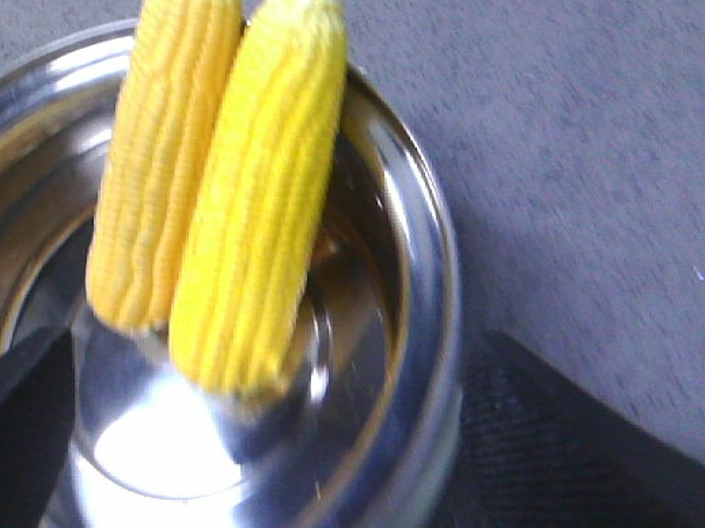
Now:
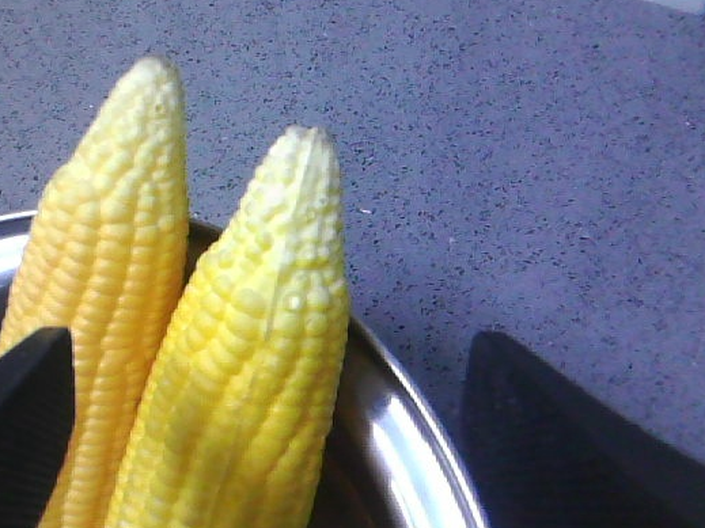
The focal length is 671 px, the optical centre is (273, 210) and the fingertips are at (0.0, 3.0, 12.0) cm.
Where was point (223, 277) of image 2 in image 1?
[270, 15]
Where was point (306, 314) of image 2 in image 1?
[321, 38]
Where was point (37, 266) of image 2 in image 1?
[150, 26]
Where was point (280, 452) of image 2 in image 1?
[307, 130]
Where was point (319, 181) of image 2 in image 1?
out of view
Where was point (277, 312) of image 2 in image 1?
[304, 35]
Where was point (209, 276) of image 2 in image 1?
[261, 17]
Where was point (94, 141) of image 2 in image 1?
out of view
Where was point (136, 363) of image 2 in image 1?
[213, 96]
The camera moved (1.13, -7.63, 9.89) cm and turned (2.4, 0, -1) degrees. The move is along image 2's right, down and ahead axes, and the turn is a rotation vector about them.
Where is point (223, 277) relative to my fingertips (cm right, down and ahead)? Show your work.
Match in image 1: (270, 15)
Lens distortion: small
Corrected for the turn = (270, 15) rotated by (-2.4, 0, 1) degrees = (273, 45)
Disparity in y = 45 − 277 = -232 px
Pixels from centre = 45 − 210 = -165 px
Depth = (focal length × move down − pixels from centre × move ahead) ÷ disparity = (671 × (-7.63) − (-165) × 9.89) ÷ (-232) = (-5119.73 − (-1631.85)) ÷ (-232) = -3487.88 ÷ (-232) = 15.0 cm
Right of the camera = (x − centre x) × depth ÷ focal length = (223 − 273) × 15.0 ÷ 671 = -1.1 cm
Down from the camera = (y − centre y) × depth ÷ focal length = (277 − 210) × 15.0 ÷ 671 = 1.5 cm
Offset = (right, down, depth) − fingertips = (-1.1, 1.5, 15.0) − (0.0, 3.0, 12.0) = (-1.1, -1.5, 3.0) cm
Would the fingertips close on that exact spot? no
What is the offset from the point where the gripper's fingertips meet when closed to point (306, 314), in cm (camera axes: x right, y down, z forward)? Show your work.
Match in image 1: (321, 38)
Lens distortion: small
Corrected for the turn = (321, 38) rotated by (-2.4, 0, 1) degrees = (323, 69)
Disparity in y = 69 − 314 = -245 px
Pixels from centre = 69 − 210 = -141 px
Depth = (focal length × move down − pixels from centre × move ahead) ÷ disparity = (671 × (-7.63) − (-141) × 9.89) ÷ (-245) = (-5119.73 − (-1394.49)) ÷ (-245) = -3725.24 ÷ (-245) = 15.2 cm
Right of the camera = (x − centre x) × depth ÷ focal length = (306 − 273) × 15.2 ÷ 671 = 0.7 cm
Down from the camera = (y − centre y) × depth ÷ focal length = (314 − 210) × 15.2 ÷ 671 = 2.4 cm
Offset = (right, down, depth) − fingertips = (0.7, 2.4, 15.2) − (0.0, 3.0, 12.0) = (0.7, -0.6, 3.2) cm
Would the fingertips close on that exact spot? no
